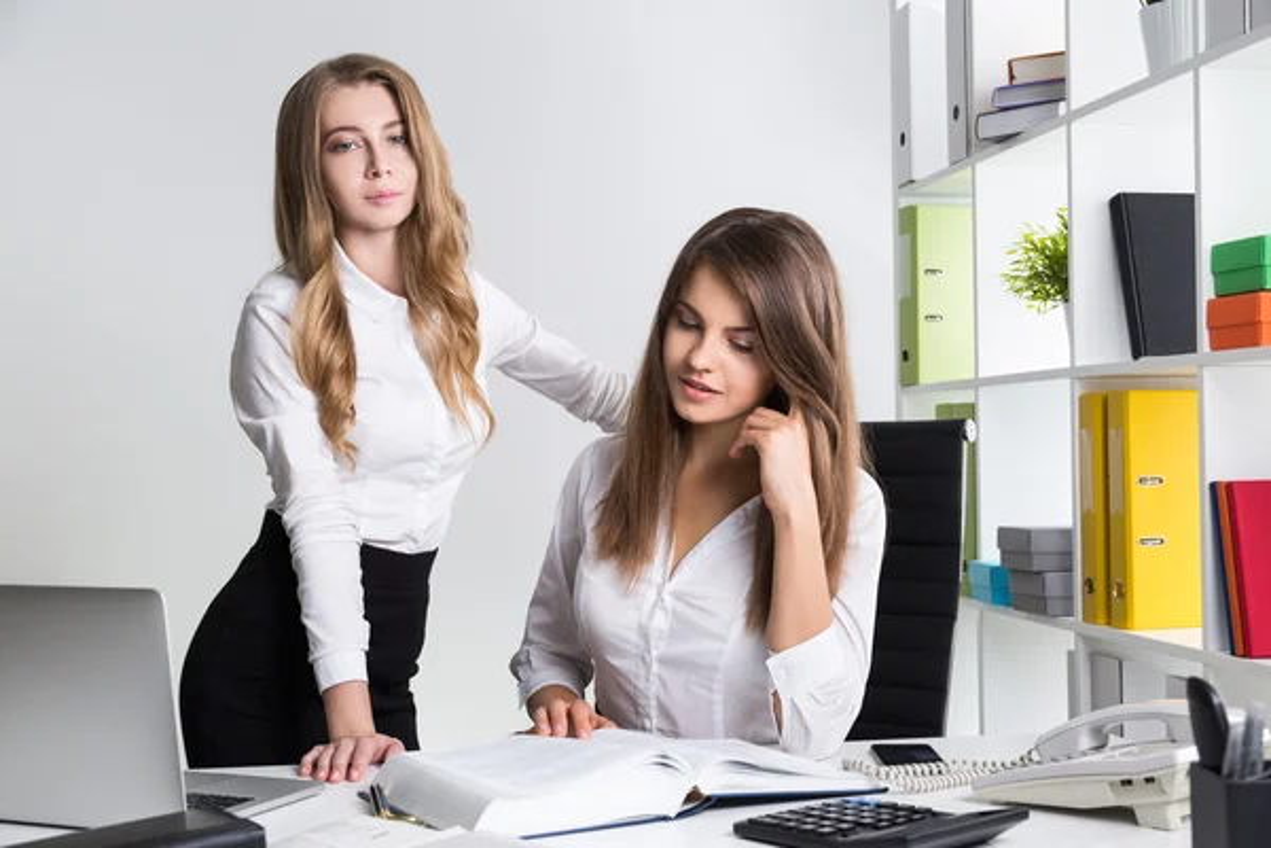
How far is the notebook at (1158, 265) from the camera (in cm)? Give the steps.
Opposite edges: (1150, 192), (1152, 357)
Physical size: about 30.0 cm
Size in pixels = sqrt((1152 - 1150)^2 + (357 - 192)^2) = 165 px
Focal length: about 1480 px
Depth = focal length * physical size / size in pixels = 1480 * 30.0 / 165 = 269.1 cm
